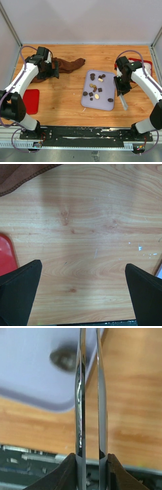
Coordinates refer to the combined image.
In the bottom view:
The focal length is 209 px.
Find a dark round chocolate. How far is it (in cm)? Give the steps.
Location: (65, 358)
Opposite edges: (62, 371), (63, 346)
Span in pixels = sqrt((63 - 62)^2 + (371 - 346)^2) = 25 px
Actual span ≈ 2.4 cm
Distance = focal length * actual span / span in pixels = 209 * 2.4 / 25 = 20.1 cm
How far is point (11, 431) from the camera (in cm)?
31.7
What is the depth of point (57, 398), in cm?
26.3
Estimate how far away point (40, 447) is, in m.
0.338
